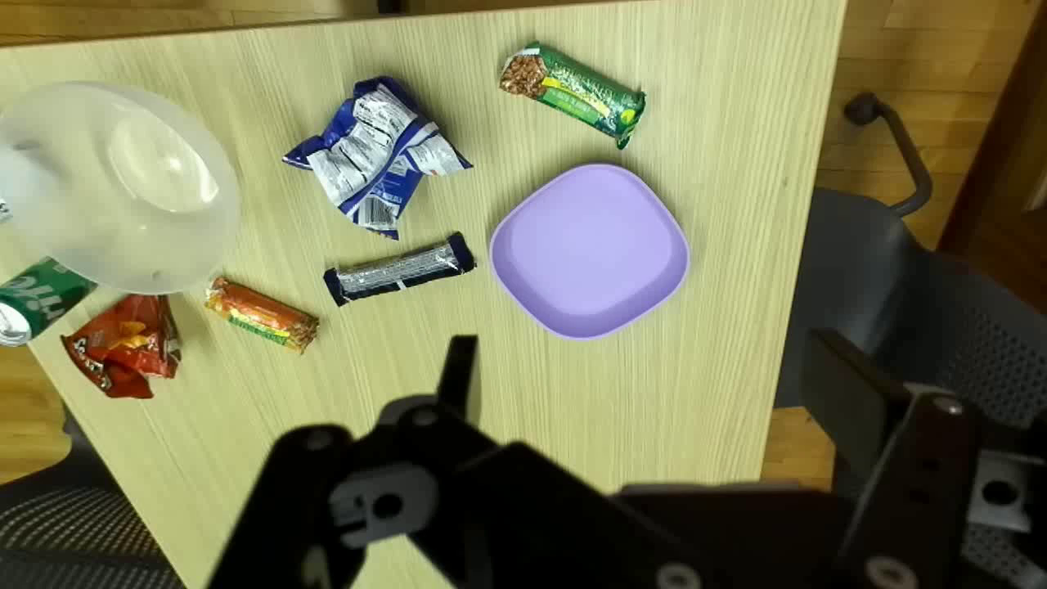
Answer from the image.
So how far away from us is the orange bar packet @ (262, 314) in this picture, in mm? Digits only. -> 668
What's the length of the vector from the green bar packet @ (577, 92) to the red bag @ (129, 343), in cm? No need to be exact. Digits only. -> 55
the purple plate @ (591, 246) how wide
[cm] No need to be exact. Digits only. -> 18
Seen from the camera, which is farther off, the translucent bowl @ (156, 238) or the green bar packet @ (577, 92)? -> translucent bowl
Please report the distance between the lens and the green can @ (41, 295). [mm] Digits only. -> 597
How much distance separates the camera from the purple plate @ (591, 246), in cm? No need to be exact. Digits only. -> 64
